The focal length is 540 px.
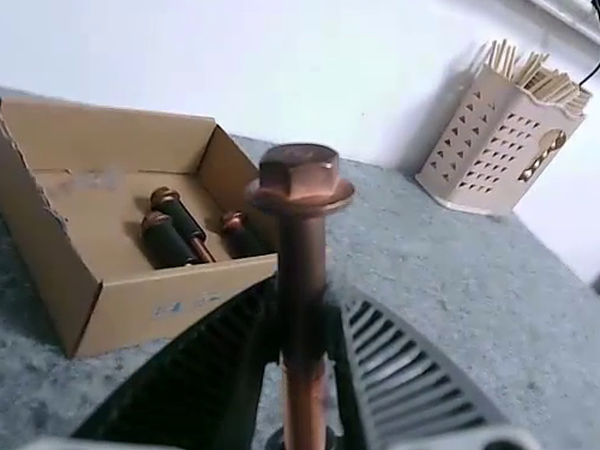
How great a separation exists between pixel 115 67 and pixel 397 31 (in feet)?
0.905

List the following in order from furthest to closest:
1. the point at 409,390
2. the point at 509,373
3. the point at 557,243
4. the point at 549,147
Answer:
the point at 557,243
the point at 549,147
the point at 509,373
the point at 409,390

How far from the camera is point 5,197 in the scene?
30.1 centimetres

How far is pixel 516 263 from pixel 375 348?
0.550m

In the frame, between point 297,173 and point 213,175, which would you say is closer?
point 297,173

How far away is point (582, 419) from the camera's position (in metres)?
0.404

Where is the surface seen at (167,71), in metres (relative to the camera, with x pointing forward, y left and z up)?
(0.468, 0.114, 0.133)

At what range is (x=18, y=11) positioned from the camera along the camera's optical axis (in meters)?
0.393

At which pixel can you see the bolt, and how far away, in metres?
[303,267], 0.115 metres

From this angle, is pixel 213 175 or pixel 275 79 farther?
pixel 275 79

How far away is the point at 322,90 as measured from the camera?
549mm

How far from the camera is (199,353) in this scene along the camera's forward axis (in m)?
0.106

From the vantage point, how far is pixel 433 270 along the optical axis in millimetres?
494

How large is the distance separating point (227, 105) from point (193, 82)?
0.041m

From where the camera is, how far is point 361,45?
533mm

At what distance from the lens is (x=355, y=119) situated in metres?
0.593

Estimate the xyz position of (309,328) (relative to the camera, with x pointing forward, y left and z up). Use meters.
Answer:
(0.118, -0.002, -0.022)

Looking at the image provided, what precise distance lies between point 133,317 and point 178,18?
0.282 meters
